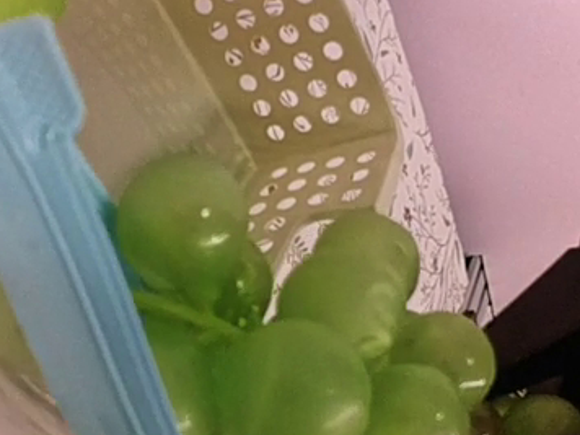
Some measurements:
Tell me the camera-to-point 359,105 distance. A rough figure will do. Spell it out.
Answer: Twenty-five centimetres.
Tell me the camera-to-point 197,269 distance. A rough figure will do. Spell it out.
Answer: Seven centimetres.
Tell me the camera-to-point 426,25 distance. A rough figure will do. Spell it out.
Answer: Sixty-one centimetres.
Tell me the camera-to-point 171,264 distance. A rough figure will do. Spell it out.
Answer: Seven centimetres.
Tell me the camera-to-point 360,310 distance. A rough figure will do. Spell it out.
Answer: Eight centimetres.
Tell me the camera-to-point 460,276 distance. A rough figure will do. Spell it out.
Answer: Sixty-one centimetres.
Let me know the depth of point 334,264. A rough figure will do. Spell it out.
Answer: Nine centimetres.
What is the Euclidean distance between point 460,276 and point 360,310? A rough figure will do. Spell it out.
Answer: Fifty-seven centimetres.
